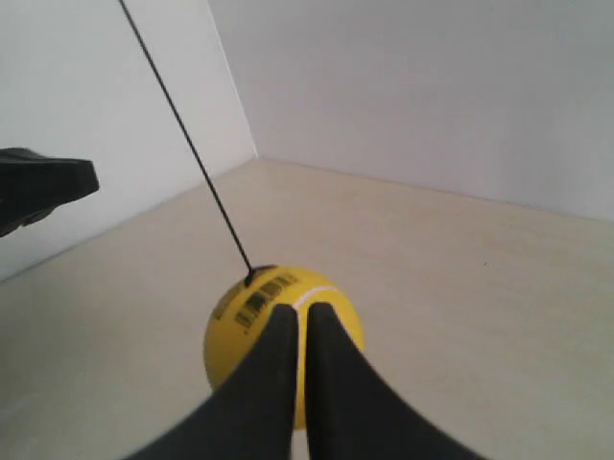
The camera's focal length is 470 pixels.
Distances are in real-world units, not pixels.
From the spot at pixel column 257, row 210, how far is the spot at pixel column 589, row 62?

Around 538 mm.

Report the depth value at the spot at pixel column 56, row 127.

Maybe 759 mm.

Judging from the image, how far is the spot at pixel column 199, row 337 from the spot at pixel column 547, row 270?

Around 389 mm.

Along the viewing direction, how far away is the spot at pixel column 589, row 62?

Approximately 472 mm.

